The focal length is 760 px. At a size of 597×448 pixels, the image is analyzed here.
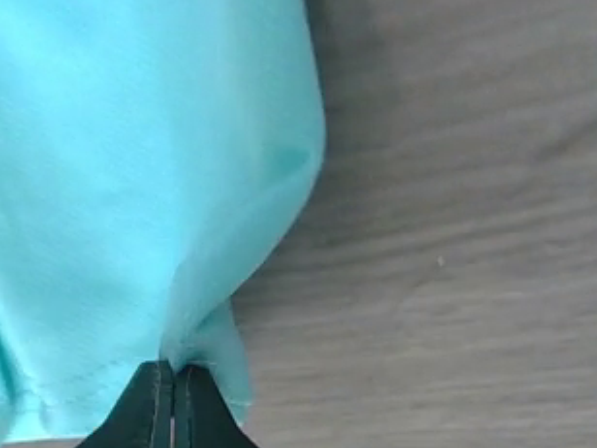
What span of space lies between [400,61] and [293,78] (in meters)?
0.021

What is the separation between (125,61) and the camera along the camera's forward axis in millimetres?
170

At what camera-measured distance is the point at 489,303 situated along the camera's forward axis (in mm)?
176

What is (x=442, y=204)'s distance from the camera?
17.0 cm

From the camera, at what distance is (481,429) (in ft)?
0.620

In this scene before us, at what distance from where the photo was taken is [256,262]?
178mm

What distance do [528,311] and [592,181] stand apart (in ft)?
0.103

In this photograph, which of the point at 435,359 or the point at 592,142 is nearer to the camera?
the point at 592,142

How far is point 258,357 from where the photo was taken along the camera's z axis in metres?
0.195

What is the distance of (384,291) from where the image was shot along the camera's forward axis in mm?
180

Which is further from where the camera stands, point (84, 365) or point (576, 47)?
point (84, 365)

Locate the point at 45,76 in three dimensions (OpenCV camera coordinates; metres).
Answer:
(-0.059, -0.035, 0.176)

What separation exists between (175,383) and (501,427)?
93 mm

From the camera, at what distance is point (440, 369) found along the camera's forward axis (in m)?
0.185

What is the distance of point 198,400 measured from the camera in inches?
4.65

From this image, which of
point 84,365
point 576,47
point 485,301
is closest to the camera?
point 576,47

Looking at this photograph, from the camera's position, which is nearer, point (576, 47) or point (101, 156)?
point (576, 47)

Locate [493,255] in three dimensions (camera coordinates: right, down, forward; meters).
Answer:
(0.041, 0.007, 0.172)

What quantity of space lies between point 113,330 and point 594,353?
0.378ft

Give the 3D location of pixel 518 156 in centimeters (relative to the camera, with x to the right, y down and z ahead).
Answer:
(4.4, -1.3, 16.3)

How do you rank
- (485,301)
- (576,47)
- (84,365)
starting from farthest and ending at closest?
1. (84,365)
2. (485,301)
3. (576,47)

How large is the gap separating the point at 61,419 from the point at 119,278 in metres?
0.051

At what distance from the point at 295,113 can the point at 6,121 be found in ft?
0.240
